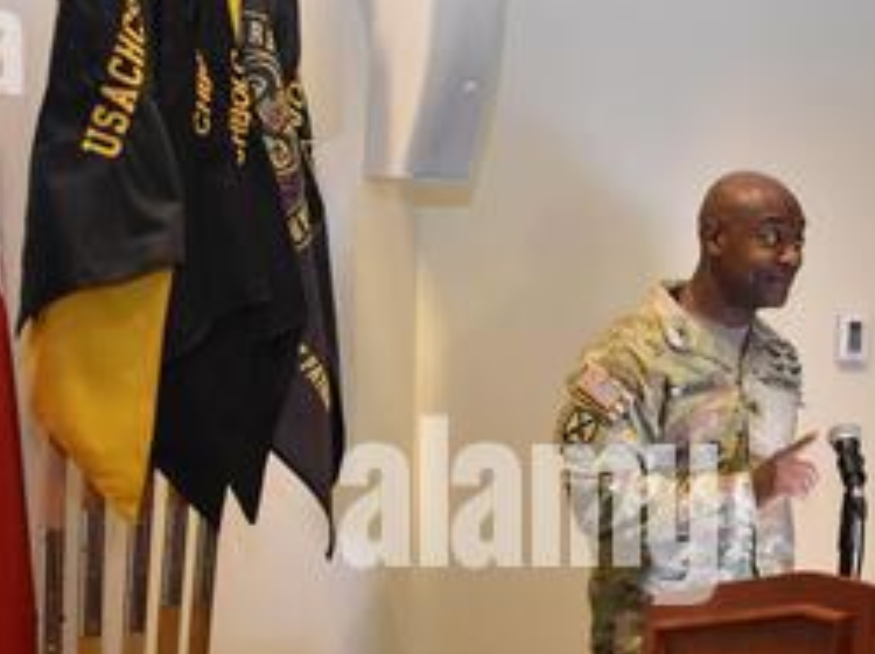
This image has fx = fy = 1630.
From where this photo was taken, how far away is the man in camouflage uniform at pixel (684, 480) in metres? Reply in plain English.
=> In this image, the depth of the man in camouflage uniform at pixel (684, 480) is roughly 3.32 m.
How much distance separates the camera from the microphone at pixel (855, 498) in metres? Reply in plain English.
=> The distance from the camera to the microphone at pixel (855, 498) is 2.85 m.
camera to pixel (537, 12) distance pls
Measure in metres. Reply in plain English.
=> Along the camera's viewing axis, pixel (537, 12) is 4.27 m out.
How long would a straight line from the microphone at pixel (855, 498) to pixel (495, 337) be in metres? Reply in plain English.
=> In the real scene, the microphone at pixel (855, 498) and pixel (495, 337) are separated by 1.72 m, point to point.
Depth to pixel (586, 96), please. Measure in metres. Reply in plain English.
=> The depth of pixel (586, 96) is 4.32 m.
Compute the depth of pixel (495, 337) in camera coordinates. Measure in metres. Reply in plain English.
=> From the look of it, pixel (495, 337) is 4.36 m from the camera.
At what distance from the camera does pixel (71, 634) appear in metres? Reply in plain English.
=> Pixel (71, 634) has a depth from the camera of 2.82 m.
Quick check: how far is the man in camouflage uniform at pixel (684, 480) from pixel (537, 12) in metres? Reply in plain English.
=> distance from the man in camouflage uniform at pixel (684, 480) to pixel (537, 12) is roughly 1.62 m
